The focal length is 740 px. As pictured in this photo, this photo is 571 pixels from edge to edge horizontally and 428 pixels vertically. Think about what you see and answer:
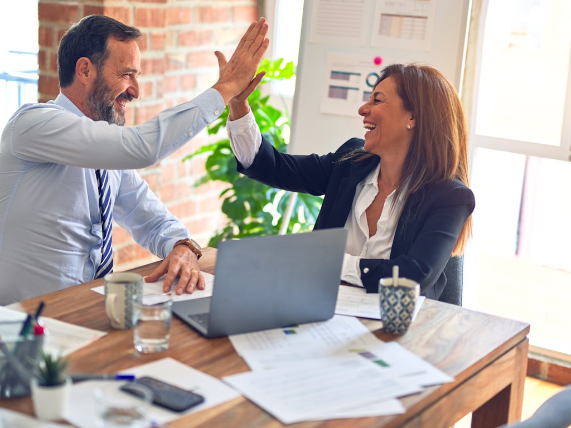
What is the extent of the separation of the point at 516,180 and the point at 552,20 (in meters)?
1.08

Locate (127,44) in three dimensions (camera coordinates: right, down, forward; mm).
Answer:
(-443, -476, 2073)

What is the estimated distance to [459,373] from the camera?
1.35 meters

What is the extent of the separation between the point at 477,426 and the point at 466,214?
55 cm

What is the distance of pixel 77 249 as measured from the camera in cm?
197

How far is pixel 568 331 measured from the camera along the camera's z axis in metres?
3.28

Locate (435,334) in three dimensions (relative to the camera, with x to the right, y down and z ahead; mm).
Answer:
(305, 246, 1526)

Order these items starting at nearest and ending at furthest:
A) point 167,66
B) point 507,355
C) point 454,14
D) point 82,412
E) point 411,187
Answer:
1. point 82,412
2. point 507,355
3. point 411,187
4. point 454,14
5. point 167,66

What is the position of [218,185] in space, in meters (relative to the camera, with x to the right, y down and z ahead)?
(-0.34, -0.15, 3.81)

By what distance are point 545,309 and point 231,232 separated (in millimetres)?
1505

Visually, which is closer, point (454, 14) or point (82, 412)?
point (82, 412)

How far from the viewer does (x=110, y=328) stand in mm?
1429

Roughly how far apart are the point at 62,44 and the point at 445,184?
1135mm

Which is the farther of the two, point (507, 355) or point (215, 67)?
point (215, 67)

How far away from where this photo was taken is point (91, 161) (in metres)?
1.81

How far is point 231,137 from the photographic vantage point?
2.20m

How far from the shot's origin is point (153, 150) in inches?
71.4

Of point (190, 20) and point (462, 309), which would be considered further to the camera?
point (190, 20)

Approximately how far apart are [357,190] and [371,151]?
0.12 m

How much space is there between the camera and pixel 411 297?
149 centimetres

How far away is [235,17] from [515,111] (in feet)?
4.67

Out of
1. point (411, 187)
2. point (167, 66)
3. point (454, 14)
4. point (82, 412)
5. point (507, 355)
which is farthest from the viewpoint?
point (167, 66)

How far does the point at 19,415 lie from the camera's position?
1.08 meters
